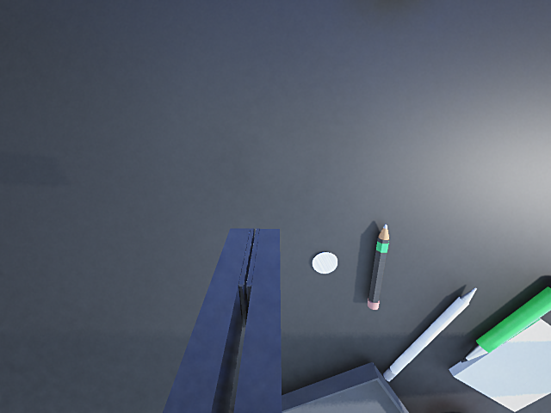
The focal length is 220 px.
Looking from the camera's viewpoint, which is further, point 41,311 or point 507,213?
point 41,311

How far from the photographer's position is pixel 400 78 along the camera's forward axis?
0.503 ft

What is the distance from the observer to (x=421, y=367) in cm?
25.3

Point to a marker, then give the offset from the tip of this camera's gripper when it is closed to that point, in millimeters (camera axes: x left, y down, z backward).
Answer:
(511, 324), offset (-243, 98, -110)

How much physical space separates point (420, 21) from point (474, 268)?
0.213m

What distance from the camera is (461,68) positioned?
0.492 ft

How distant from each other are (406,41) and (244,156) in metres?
0.137

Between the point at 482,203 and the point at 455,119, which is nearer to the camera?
the point at 455,119

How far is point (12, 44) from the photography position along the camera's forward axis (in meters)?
0.156

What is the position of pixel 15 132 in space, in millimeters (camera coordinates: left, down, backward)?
(213, -60, -178)

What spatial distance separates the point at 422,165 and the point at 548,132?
90mm

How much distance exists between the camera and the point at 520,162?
0.557 feet

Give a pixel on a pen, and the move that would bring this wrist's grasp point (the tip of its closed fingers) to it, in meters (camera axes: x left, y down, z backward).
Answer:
(429, 335), offset (-0.170, 0.115, -0.122)

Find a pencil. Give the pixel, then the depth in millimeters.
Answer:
(378, 268), 198 millimeters

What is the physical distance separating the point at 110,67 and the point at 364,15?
0.182m

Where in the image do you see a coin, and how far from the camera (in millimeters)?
(325, 262), 207 millimeters

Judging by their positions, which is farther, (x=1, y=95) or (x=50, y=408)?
(x=50, y=408)

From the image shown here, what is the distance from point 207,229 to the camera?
20.1 cm

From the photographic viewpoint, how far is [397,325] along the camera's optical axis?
0.233 m

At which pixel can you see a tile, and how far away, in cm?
(512,368), 23.7 cm

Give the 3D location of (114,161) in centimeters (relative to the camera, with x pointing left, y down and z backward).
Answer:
(13.6, -3.8, -18.3)

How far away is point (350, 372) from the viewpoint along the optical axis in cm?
25.7
